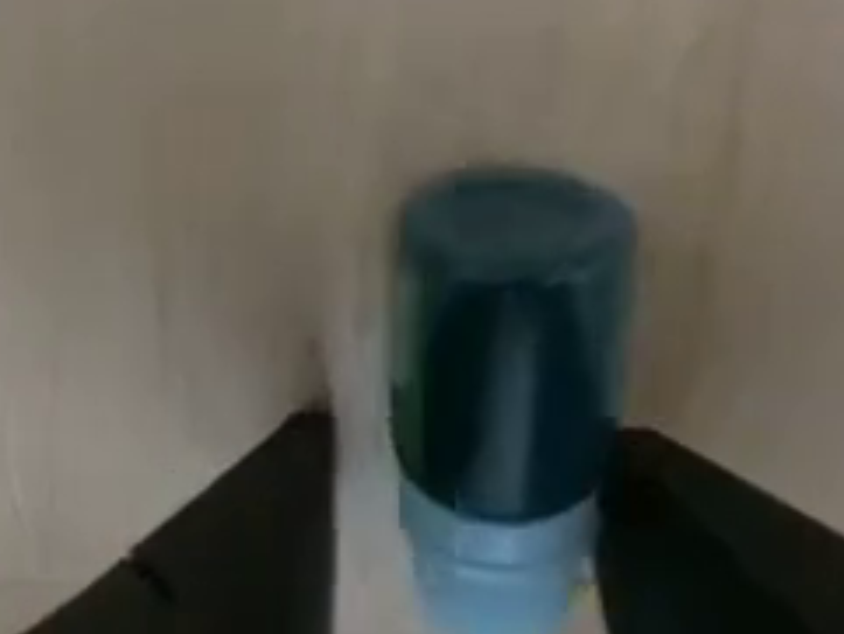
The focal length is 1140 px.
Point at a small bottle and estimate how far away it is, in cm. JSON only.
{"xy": [520, 239], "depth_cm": 8.9}
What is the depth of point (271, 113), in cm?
9.5
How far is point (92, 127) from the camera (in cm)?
9.5
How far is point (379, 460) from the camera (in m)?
0.112
